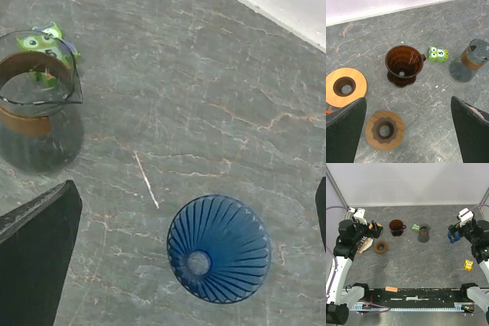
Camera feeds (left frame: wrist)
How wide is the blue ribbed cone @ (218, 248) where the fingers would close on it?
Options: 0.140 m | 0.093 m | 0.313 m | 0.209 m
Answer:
0.093 m
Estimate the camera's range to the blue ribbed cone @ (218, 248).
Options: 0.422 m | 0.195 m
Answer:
0.422 m
